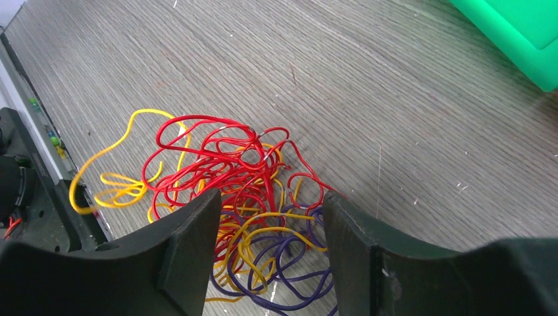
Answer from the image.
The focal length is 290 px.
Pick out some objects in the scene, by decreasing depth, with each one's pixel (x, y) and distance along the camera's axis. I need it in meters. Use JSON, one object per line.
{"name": "yellow wire", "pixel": [136, 189], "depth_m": 0.223}
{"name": "red wire", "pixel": [232, 159], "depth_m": 0.171}
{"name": "dark blue wire", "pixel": [280, 243], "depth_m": 0.170}

